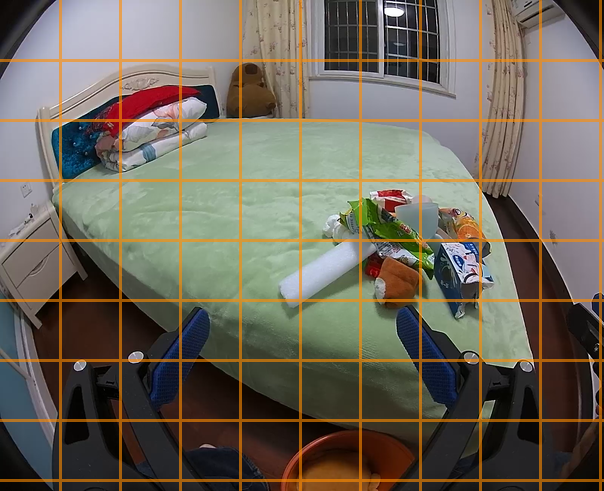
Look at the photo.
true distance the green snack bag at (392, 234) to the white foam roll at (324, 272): 9.2 centimetres.
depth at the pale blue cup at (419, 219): 27.4 centimetres.
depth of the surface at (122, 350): 66.5 centimetres.
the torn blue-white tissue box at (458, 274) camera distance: 21.0 centimetres.
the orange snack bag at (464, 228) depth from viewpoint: 27.7 centimetres.
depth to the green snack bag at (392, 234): 25.8 centimetres.
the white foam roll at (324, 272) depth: 25.0 centimetres.
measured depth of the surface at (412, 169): 63.2 centimetres.
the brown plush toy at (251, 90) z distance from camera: 198.0 centimetres.
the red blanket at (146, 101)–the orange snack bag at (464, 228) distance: 143.3 centimetres.
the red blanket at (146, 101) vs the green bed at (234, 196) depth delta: 37.2 centimetres.
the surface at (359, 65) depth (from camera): 190.0 centimetres.
